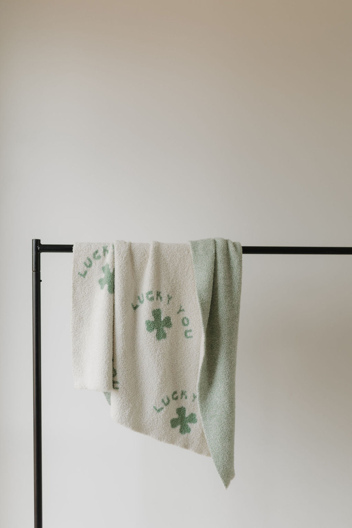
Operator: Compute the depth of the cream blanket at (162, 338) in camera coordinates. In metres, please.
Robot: about 1.35 metres
